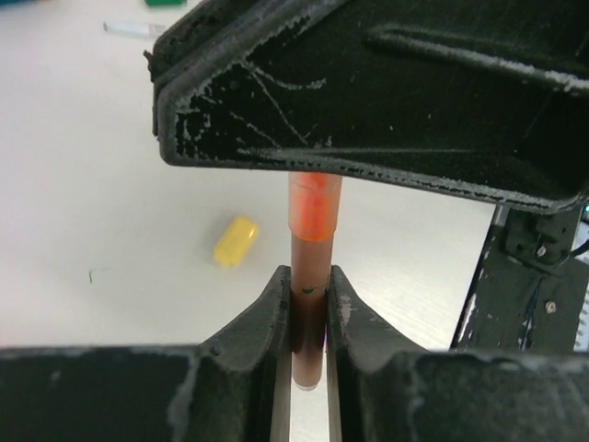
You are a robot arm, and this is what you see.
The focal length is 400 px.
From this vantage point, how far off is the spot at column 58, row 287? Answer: about 32.4cm
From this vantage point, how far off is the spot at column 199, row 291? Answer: about 33.7cm
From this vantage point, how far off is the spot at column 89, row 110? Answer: about 36.2cm
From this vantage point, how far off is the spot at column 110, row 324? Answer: about 32.2cm
